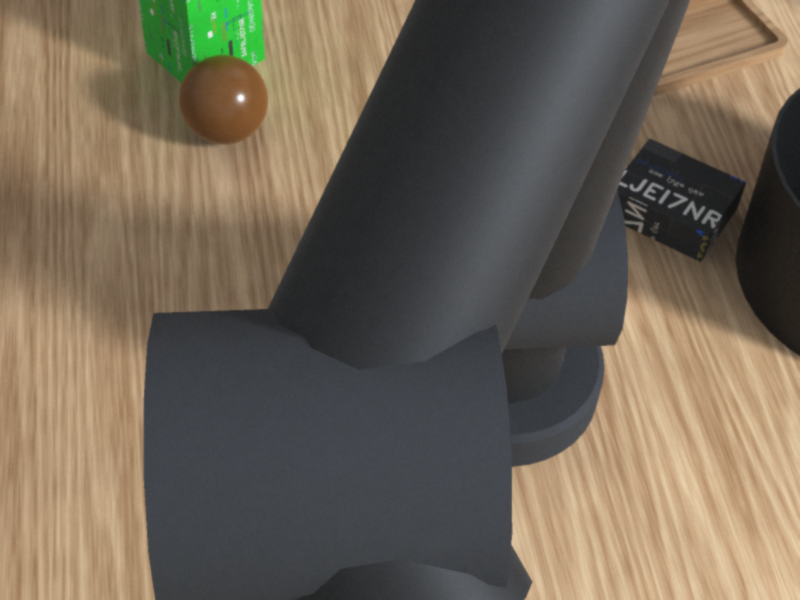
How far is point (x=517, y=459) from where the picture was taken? Point (x=517, y=459) sits about 32.7in away.
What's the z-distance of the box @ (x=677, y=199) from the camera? Depth: 37.6in.
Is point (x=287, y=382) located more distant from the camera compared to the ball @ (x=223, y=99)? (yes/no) no
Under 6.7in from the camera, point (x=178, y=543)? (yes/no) no
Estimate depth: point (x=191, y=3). I'd estimate 38.6in.
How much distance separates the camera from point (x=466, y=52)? Close to 16.1in.
